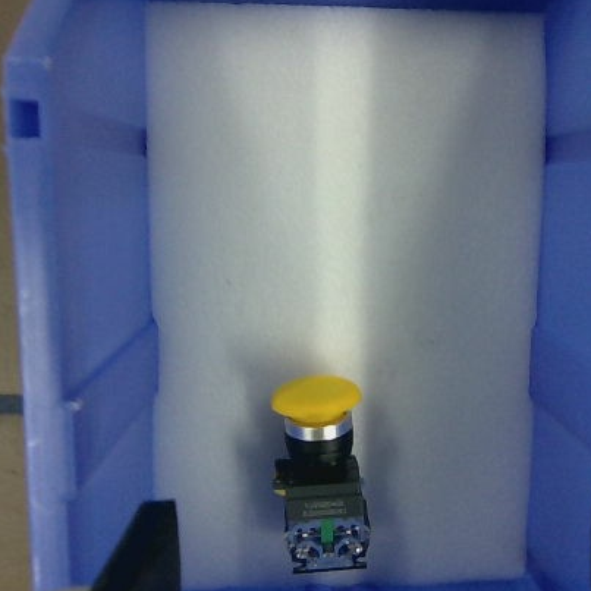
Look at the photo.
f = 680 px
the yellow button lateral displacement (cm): left 1.8
